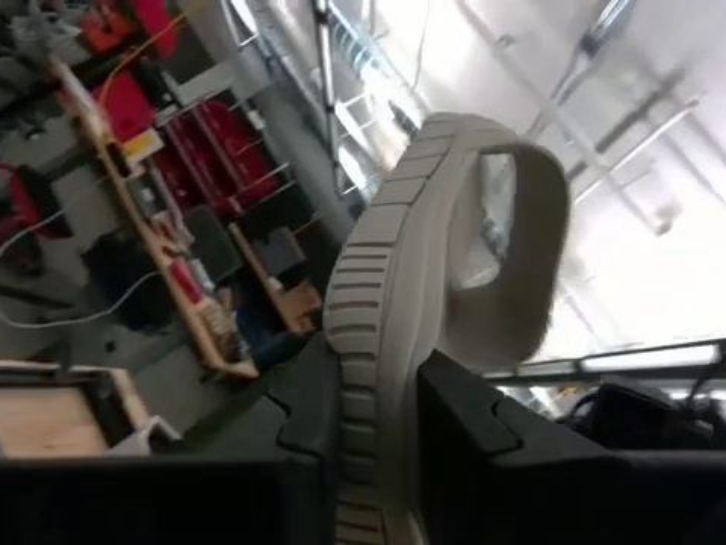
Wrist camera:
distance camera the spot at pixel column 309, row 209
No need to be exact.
In this image, the depth of the spot at pixel column 309, row 209 is roughly 549 centimetres.
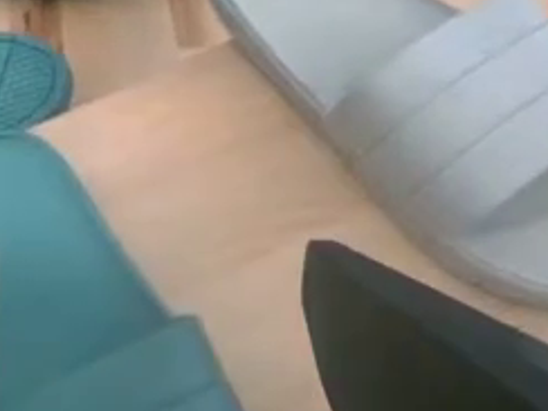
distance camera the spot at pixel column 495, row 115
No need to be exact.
In this image, the depth of the spot at pixel column 495, row 115 is roughly 32 centimetres.
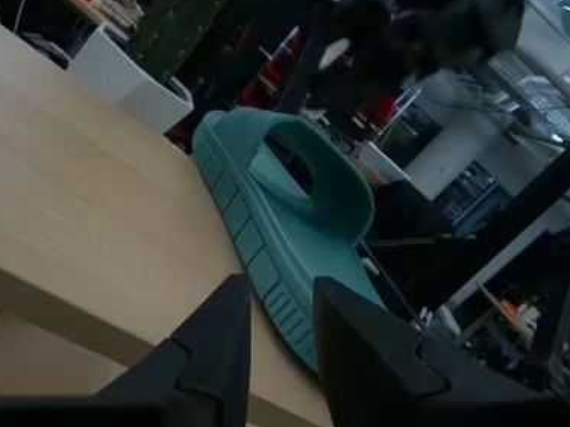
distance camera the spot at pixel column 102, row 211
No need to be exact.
In this image, the depth of the spot at pixel column 102, row 211 is roughly 20 centimetres.
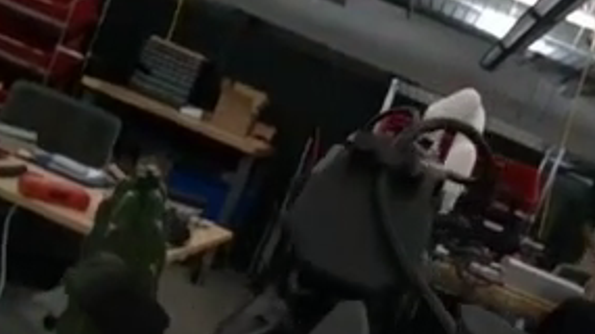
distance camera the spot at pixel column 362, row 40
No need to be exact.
In this image, the depth of the spot at pixel column 362, row 40 is roughly 539 centimetres.
